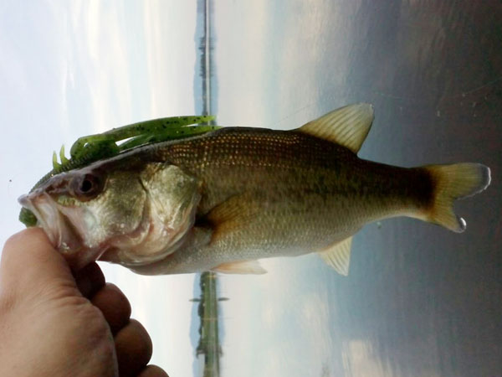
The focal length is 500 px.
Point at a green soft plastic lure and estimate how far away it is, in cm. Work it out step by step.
Position in the image: (115, 146)
Opposite edges: (19, 213), (212, 116)
Apparent size = sqrt((212 - 19)**2 + (213 - 116)**2) = 216 px
True size ~ 14.0 cm
Depth = focal length * true size / apparent size = 500 * 14.0 / 216 = 32.4 cm
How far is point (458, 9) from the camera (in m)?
0.483
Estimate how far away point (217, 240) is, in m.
0.317
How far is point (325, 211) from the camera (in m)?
0.336
